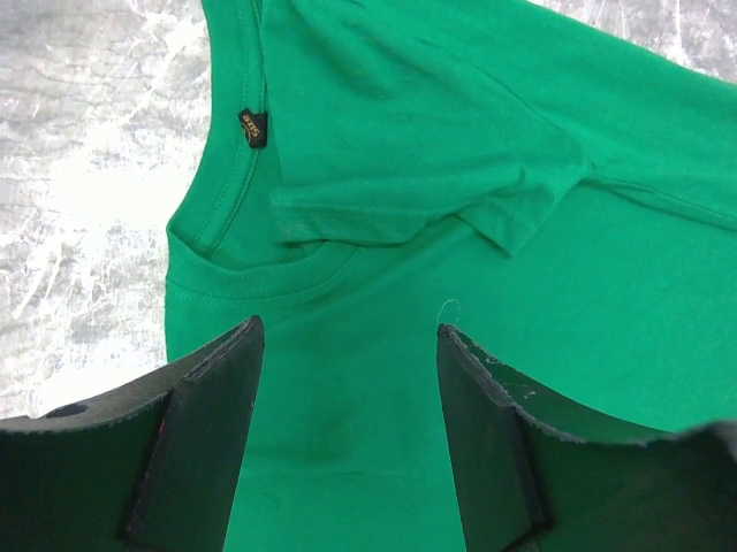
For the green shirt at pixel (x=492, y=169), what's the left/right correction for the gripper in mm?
Right 73 millimetres.
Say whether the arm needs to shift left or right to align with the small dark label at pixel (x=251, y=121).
Left.
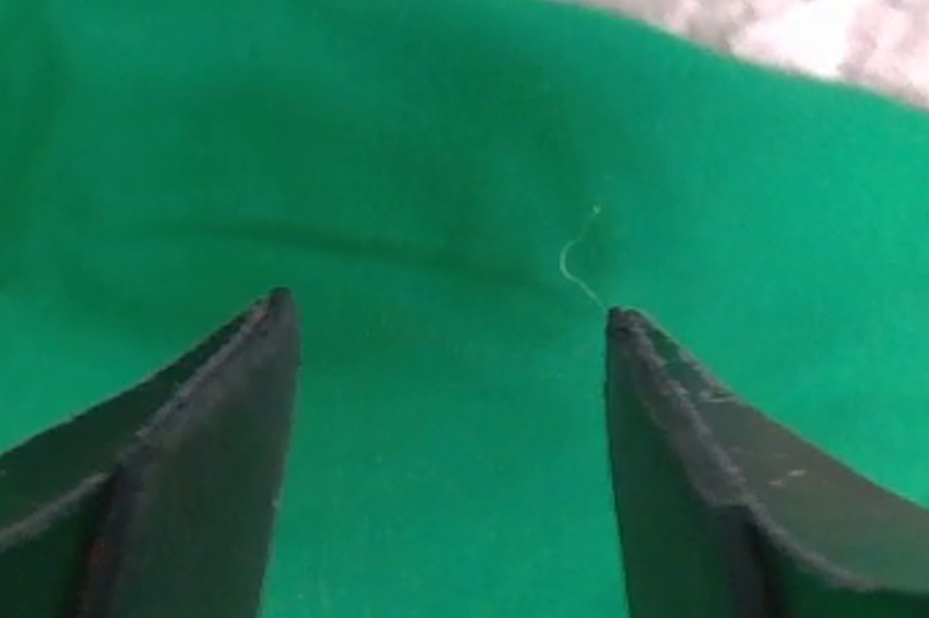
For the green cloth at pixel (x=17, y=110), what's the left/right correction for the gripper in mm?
Left 63 millimetres.
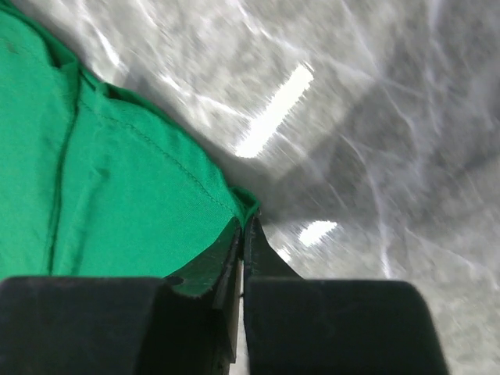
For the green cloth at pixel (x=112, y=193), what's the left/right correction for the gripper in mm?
Left 81 millimetres.
